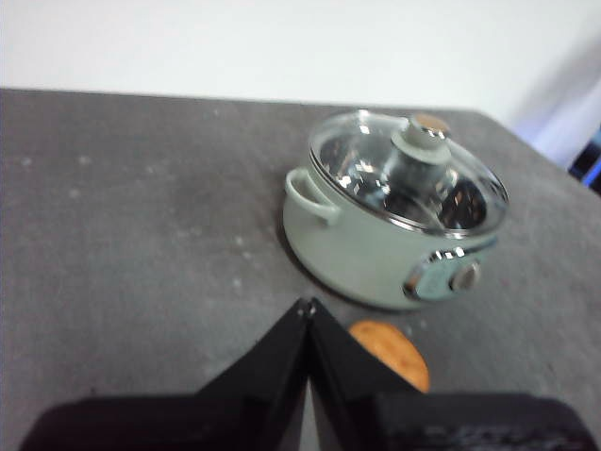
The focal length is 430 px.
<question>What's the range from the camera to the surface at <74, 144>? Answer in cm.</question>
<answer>58.7 cm</answer>
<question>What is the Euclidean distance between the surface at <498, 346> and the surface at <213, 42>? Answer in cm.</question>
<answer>63.8 cm</answer>
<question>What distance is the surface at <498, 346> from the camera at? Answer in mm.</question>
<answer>501 mm</answer>
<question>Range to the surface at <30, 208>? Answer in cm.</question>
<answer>48.1 cm</answer>
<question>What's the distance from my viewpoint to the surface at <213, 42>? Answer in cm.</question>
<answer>73.8 cm</answer>
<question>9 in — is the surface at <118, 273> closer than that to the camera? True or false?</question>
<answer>False</answer>
